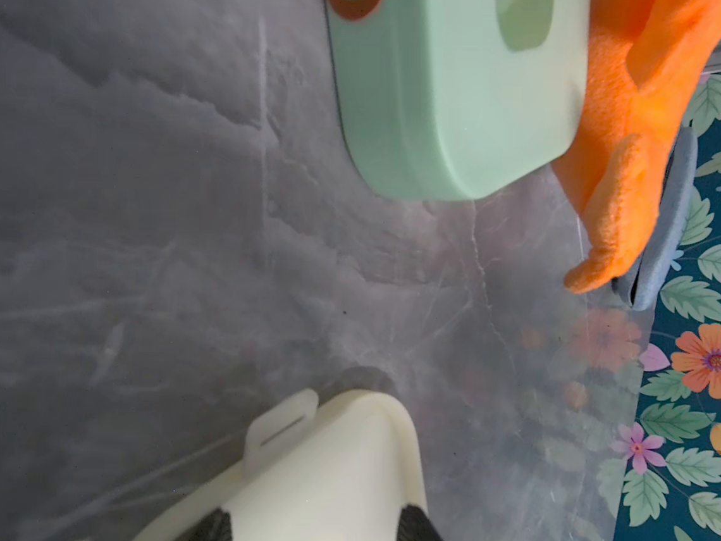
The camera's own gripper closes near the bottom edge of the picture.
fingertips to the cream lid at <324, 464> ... 2.5 centimeters
